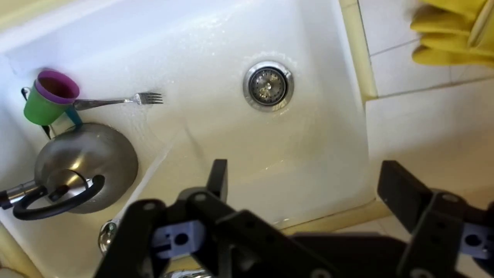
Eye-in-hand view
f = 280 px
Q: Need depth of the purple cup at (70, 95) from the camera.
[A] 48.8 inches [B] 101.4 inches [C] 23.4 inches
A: C
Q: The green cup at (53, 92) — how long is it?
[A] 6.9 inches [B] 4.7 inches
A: B
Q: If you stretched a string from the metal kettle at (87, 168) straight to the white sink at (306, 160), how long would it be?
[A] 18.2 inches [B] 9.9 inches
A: A
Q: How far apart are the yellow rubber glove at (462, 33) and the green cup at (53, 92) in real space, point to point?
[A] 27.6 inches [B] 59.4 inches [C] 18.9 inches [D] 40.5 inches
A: A
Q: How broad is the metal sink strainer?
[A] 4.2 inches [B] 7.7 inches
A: A
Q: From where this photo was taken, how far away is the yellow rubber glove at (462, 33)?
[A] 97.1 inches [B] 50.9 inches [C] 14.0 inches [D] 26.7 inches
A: C
